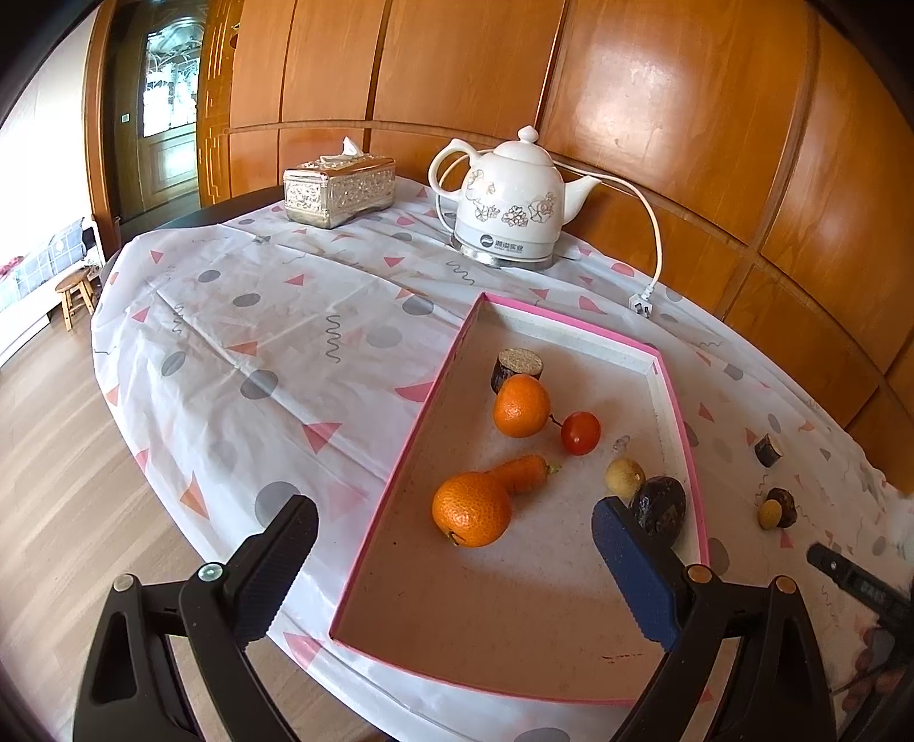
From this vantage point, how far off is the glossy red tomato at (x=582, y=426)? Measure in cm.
21.9 cm
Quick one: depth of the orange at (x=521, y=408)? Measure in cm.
21.2 cm
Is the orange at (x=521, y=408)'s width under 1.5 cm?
no
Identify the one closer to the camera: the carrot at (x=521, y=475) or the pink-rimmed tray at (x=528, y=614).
the pink-rimmed tray
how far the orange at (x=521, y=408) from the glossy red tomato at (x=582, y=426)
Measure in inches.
1.8 in
